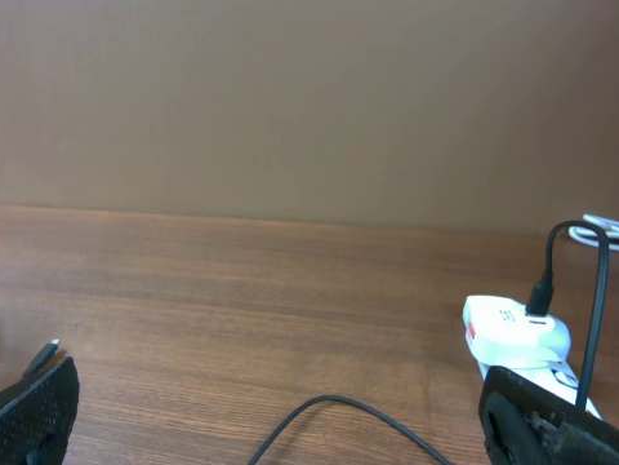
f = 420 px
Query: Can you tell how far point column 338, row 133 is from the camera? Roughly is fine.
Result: From the lens, point column 338, row 133 is about 58 cm away.
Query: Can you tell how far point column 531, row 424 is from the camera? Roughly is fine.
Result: From the lens, point column 531, row 424 is about 8 cm away.
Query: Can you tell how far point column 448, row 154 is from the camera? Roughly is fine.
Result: From the lens, point column 448, row 154 is about 58 cm away.
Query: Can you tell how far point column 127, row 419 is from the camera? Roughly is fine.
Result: From the lens, point column 127, row 419 is about 30 cm away.
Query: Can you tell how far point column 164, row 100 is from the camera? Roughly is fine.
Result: From the lens, point column 164, row 100 is about 58 cm away.
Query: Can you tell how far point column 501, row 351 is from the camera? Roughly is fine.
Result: From the lens, point column 501, row 351 is about 32 cm away.
